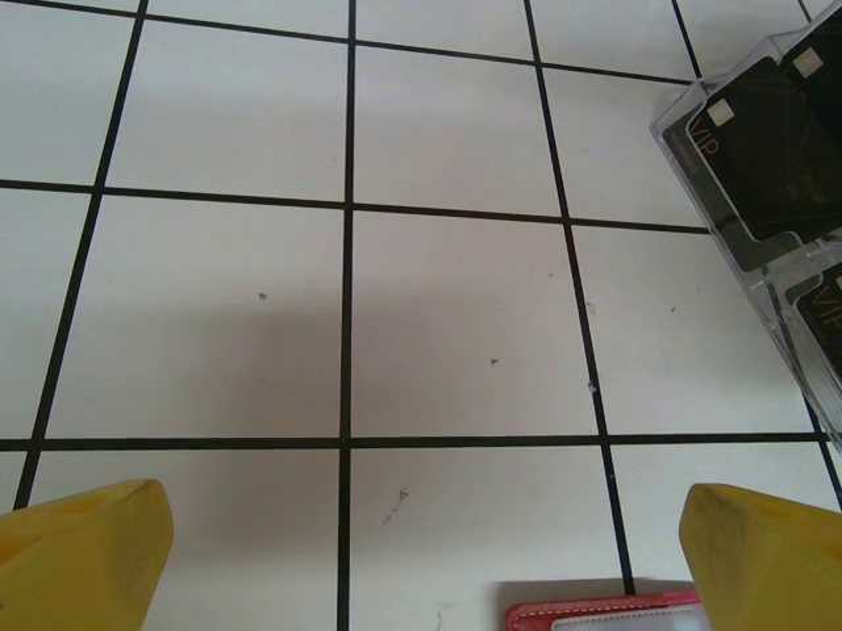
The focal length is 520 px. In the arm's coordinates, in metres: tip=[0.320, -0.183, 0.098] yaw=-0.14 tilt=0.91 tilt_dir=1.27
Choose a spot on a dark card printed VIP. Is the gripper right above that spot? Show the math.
Dark card printed VIP: at (772, 158)
Where the gripper would land: (370, 530)
Gap right in the image ≈ 0.172 m
Gap up in the image ≈ 0.155 m
Image right, in the arm's axes = (cos(yaw), sin(yaw)) = (cos(-0.14), sin(-0.14)) = (0.990, -0.140)
Image up, in the arm's axes = (-sin(yaw), cos(yaw)) = (0.140, 0.990)
Move = gap right × image right + gap up × image up = 0.172 × (0.990, -0.140) + 0.155 × (0.140, 0.990) = (0.192, 0.129) m
Target = tip + move = (0.320, -0.183) + (0.192, 0.129) = (0.512, -0.054) m
Distance to move = √(0.192² + 0.129²) = 0.231 m
Lined up (within 0.02 m)? 0.231 ≥ 0.02, so no
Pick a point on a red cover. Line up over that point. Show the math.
Red cover: at (559, 610)
Where the gripper would land: (370, 530)
Gap right in the image ≈ 0.062 m
Gap up in the image ≈ -0.025 m
Image right, in the arm's axes = (cos(yaw), sin(yaw)) = (cos(-0.14), sin(-0.14)) = (0.990, -0.140)
Image up, in the arm's axes = (-sin(yaw), cos(yaw)) = (0.140, 0.990)
Move = gap right × image right + gap up × image up = 0.062 × (0.990, -0.140) + (-0.025) × (0.140, 0.990) = (0.058, -0.033) m
Target = tip + move = (0.320, -0.183) + (0.058, -0.033) = (0.378, -0.216) m
Distance to move = √(0.058² + (-0.033)²) = 0.067 m
Already lined up (within 0.02 m)? 0.067 ≥ 0.02, so no
